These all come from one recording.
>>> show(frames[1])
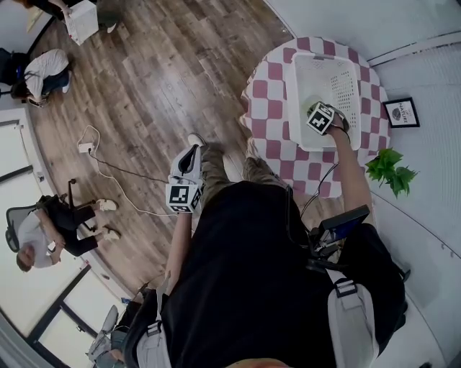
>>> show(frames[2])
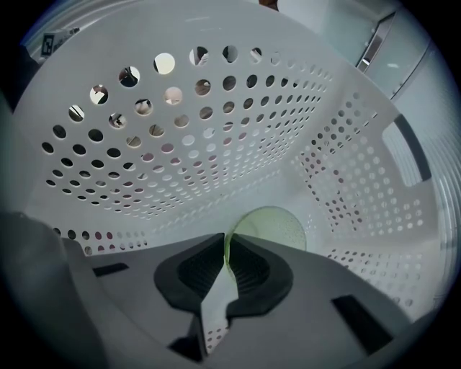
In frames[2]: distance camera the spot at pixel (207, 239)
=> approximately 92 mm
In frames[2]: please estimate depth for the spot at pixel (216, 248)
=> approximately 91 mm
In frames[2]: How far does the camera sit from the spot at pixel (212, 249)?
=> approximately 84 mm
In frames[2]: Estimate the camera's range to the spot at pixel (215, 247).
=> approximately 88 mm
